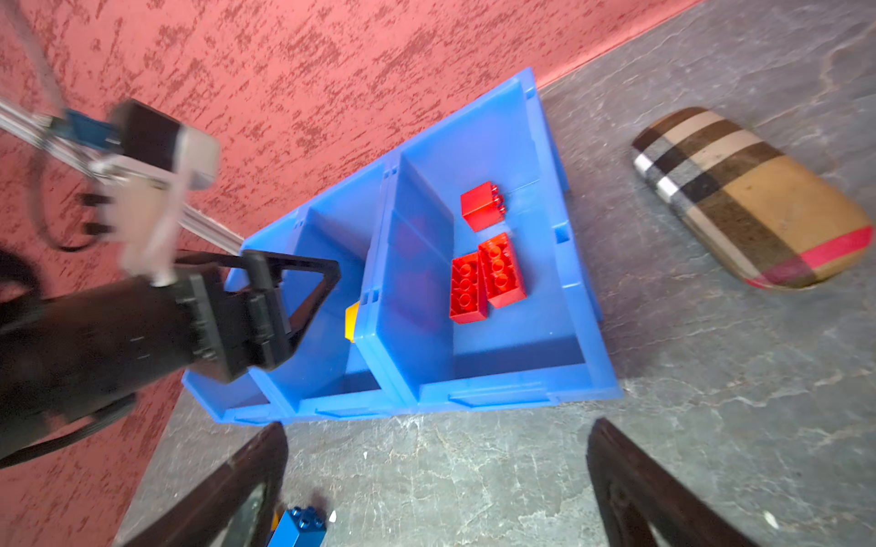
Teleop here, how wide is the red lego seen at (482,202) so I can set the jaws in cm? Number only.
4.7
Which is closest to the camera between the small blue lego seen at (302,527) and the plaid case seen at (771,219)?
plaid case
